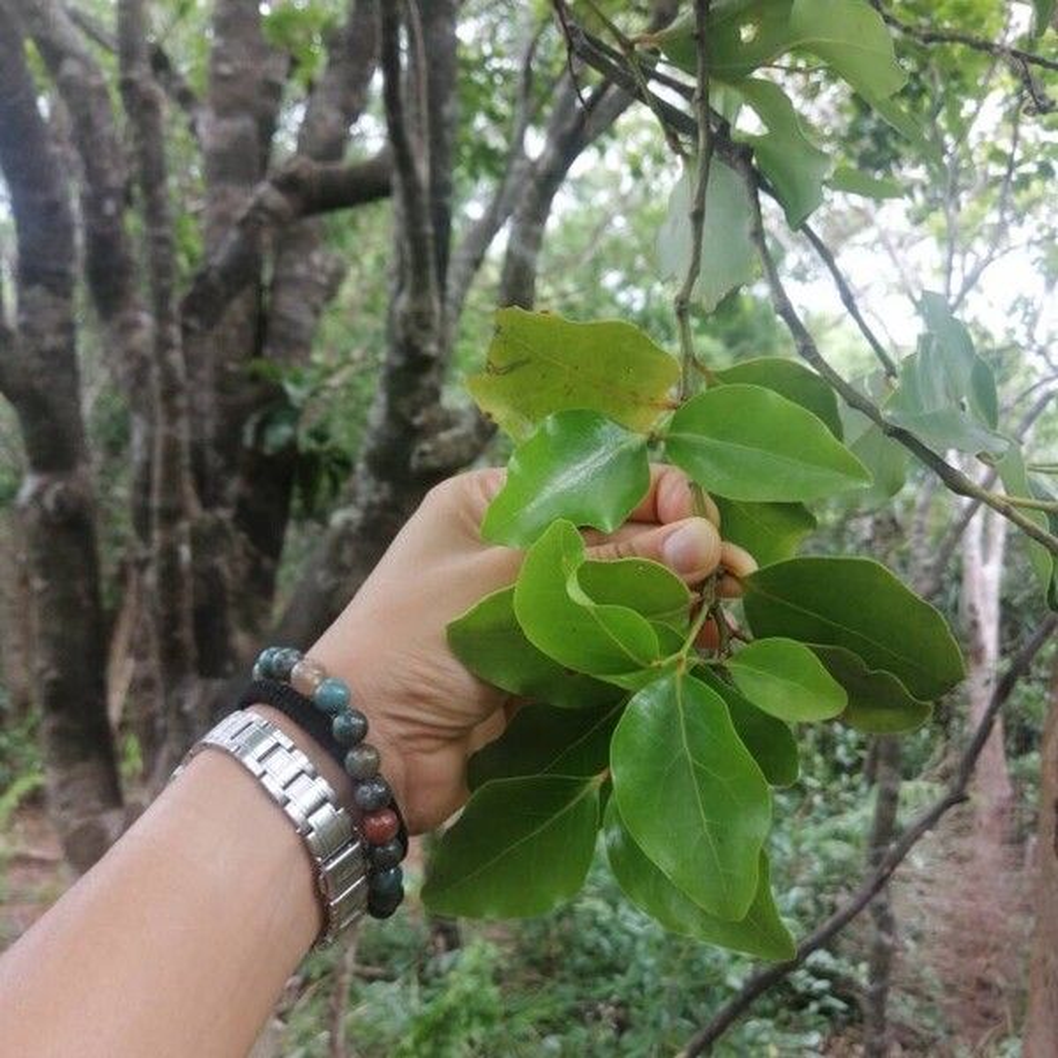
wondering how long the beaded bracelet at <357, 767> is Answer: Around 7.5 centimetres, longest side.
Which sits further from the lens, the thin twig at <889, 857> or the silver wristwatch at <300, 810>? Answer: The thin twig, I'd say.
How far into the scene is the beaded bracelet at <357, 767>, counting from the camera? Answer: Maybe 44.8 centimetres.
